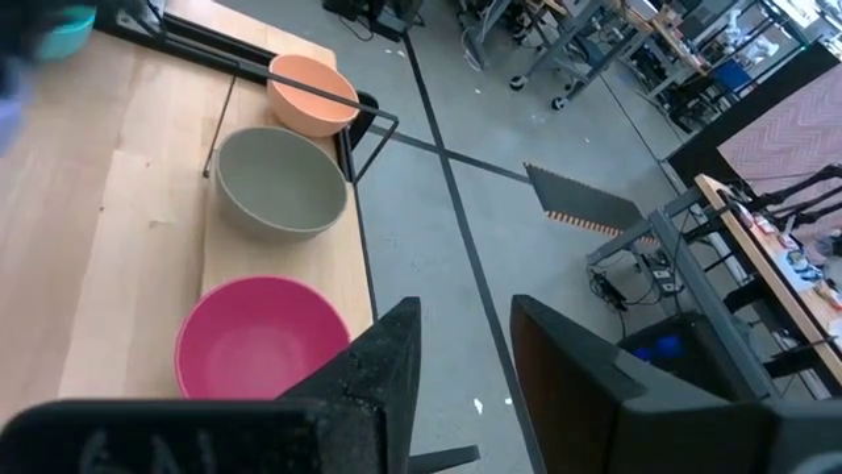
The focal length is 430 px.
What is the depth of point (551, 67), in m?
4.340
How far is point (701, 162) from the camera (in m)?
4.539
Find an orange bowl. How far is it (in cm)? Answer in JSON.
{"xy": [317, 116], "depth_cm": 63.5}
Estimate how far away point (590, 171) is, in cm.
356.5
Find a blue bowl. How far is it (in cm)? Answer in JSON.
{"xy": [66, 40], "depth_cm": 49.0}
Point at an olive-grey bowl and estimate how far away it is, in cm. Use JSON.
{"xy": [282, 191], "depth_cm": 53.9}
